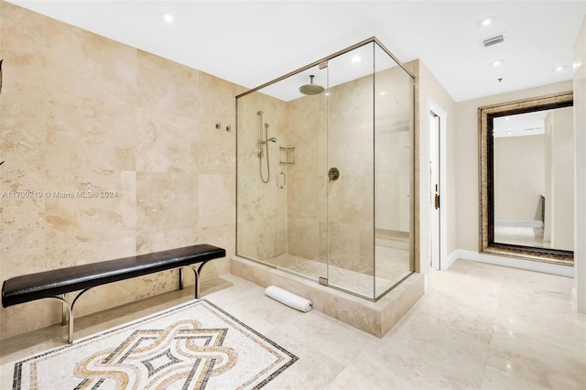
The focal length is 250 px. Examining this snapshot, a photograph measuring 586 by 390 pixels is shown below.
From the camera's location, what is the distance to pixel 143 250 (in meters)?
2.62

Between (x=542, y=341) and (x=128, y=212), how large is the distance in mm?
3737

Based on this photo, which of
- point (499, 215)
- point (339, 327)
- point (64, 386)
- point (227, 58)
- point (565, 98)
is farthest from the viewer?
point (499, 215)

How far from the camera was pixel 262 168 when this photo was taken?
11.4 feet

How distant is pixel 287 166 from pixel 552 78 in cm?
359

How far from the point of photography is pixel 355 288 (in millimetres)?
2354

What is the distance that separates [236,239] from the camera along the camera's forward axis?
3.48 m

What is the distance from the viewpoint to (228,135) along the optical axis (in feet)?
11.1

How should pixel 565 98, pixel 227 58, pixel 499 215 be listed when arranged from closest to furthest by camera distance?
pixel 227 58 < pixel 565 98 < pixel 499 215

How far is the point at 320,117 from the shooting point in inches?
127

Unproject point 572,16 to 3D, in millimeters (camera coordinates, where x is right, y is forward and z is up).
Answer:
(2303, 2049, 1466)

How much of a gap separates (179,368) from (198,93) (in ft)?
9.20

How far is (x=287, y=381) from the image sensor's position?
1.49 m

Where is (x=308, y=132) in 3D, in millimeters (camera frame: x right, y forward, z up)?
(208, 3424, 863)

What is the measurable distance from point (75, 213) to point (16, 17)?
1.61 meters

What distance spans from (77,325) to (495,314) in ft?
12.2

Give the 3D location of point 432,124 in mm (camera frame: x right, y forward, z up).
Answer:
(1992, 3551, 1012)

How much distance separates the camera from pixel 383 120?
97.7 inches

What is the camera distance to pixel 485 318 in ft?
7.36

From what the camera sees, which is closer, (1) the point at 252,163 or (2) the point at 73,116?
(2) the point at 73,116

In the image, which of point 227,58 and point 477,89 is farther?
point 477,89

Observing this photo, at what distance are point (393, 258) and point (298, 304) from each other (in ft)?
3.57
